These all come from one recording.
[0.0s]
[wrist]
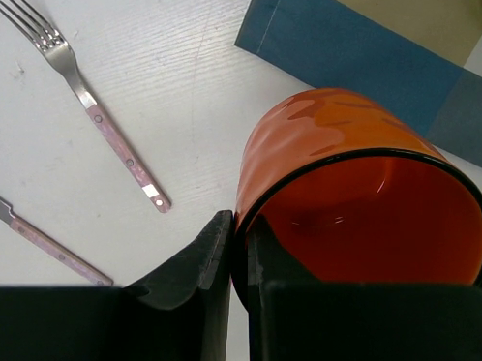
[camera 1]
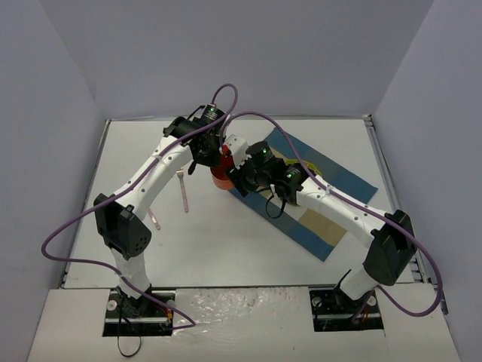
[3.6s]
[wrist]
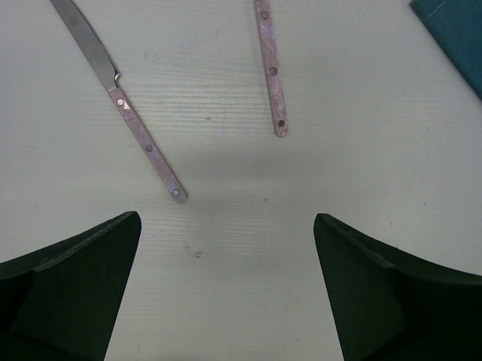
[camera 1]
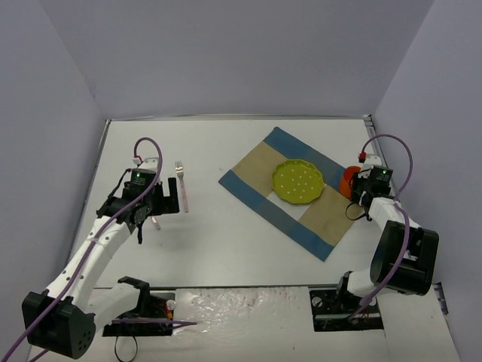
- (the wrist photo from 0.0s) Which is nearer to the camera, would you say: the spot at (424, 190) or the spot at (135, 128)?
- the spot at (424, 190)
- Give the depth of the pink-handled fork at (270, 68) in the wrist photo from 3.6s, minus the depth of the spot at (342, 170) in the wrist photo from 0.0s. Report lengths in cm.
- 6.2 cm
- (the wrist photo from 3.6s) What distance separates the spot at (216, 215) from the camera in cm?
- roughly 27.9 cm
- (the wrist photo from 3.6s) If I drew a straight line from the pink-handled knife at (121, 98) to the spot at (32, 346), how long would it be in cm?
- roughly 22.1 cm
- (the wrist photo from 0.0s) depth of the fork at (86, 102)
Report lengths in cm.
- roughly 32.9 cm
